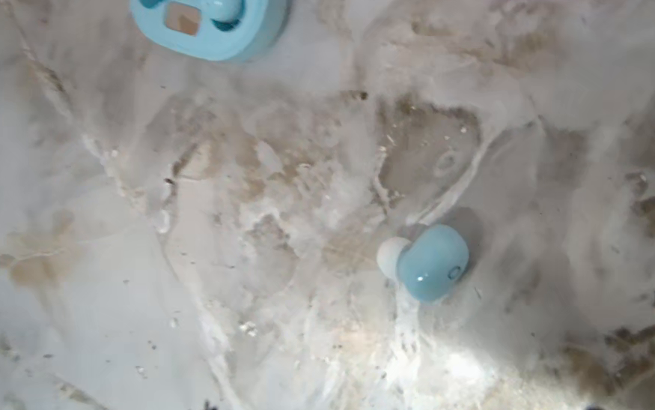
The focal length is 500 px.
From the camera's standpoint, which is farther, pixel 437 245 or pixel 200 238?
pixel 200 238

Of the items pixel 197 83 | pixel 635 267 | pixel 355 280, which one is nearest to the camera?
pixel 635 267

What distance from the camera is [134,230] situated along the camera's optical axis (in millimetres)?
214

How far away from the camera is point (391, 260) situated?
157 millimetres

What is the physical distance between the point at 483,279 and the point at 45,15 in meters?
0.213

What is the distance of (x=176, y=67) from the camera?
198 mm

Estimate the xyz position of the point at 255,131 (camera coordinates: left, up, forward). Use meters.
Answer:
(0.024, 0.025, 0.181)

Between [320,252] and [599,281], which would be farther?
[320,252]

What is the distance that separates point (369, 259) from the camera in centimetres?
16.3

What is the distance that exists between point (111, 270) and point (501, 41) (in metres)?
0.174

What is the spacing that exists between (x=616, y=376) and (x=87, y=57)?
0.729ft

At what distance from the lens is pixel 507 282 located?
0.141 m

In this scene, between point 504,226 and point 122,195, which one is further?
point 122,195

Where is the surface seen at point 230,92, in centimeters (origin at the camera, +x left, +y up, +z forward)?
(3.4, 3.9, 18.6)

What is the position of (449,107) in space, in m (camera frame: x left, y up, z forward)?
(-0.037, 0.027, 0.145)

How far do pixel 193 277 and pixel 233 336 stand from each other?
0.085ft

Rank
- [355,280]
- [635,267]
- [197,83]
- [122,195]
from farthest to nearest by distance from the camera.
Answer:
[122,195]
[197,83]
[355,280]
[635,267]

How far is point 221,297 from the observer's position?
19.4cm

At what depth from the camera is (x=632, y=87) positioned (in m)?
0.119

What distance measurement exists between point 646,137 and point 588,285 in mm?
40

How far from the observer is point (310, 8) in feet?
0.545

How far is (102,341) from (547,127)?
19.2 centimetres

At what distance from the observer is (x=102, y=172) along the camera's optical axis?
0.726 feet
